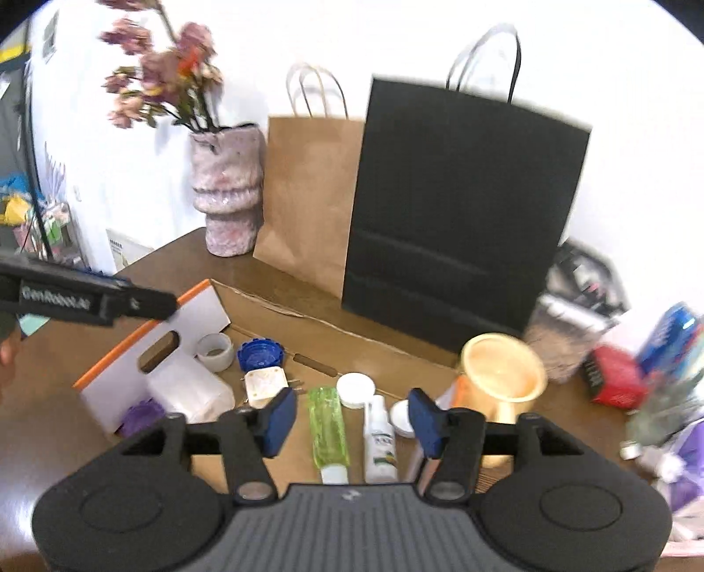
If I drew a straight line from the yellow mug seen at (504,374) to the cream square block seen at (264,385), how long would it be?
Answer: approx. 256 millimeters
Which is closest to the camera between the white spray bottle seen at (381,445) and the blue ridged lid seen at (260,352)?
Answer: the white spray bottle
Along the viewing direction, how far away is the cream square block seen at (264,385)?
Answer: approx. 321 millimeters
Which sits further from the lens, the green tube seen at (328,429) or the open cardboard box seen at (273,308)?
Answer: the open cardboard box
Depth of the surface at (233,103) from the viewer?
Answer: approx. 506 millimeters
